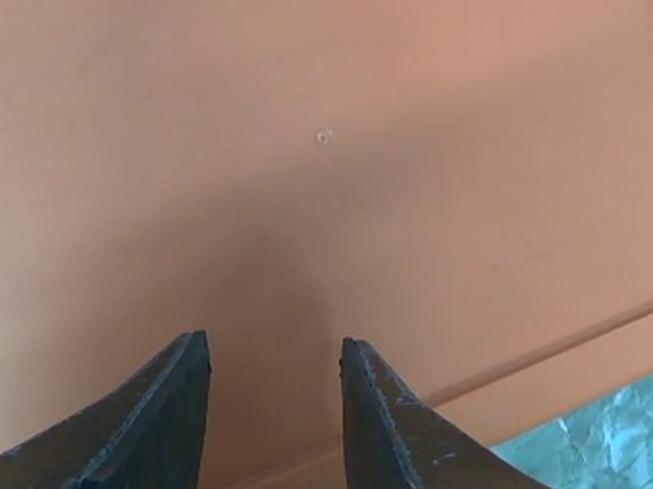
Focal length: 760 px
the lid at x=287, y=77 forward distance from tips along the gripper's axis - 0.062 meters
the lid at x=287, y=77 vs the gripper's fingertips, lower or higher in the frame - higher
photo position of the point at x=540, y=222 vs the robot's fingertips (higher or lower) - higher
